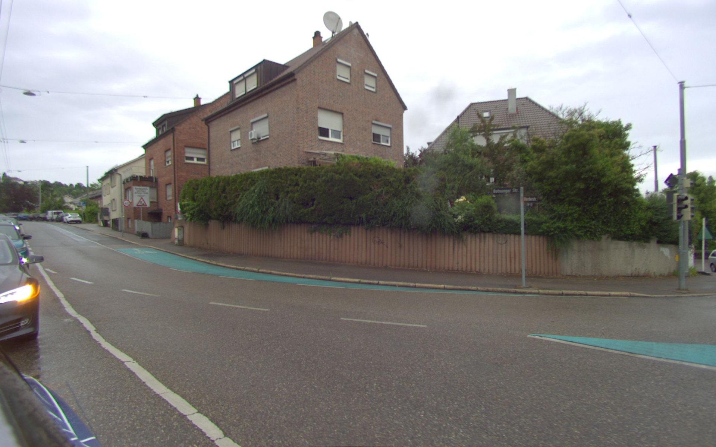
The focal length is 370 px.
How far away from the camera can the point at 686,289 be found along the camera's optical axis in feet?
39.5

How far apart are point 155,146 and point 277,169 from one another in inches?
952

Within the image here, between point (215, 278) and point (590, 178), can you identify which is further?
point (590, 178)

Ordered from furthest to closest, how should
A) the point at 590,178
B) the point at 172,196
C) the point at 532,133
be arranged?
the point at 172,196
the point at 532,133
the point at 590,178

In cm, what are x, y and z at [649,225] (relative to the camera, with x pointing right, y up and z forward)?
(1257, -15, 1577)

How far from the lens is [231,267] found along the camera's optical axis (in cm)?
1440

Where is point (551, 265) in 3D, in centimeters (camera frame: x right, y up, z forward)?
(796, -168, 1487)

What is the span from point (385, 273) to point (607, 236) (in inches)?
374

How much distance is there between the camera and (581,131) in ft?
41.9

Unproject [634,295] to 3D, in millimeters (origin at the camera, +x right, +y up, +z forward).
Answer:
(7926, -2016, 10435)

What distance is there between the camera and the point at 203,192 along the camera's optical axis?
19.2 metres

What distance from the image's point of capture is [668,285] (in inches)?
532

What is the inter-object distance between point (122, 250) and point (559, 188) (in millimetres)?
22532

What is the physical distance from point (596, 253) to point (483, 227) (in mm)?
4854

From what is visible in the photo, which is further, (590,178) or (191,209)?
(191,209)

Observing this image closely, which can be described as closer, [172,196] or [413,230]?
[413,230]

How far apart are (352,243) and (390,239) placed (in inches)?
61.6

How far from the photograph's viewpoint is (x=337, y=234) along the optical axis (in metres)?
15.6

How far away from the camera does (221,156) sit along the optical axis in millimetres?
24711

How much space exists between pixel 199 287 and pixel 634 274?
55.3 feet

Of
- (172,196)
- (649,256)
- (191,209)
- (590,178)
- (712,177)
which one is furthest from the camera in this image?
(712,177)

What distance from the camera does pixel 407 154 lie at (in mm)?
28694

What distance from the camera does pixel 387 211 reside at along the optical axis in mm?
14673
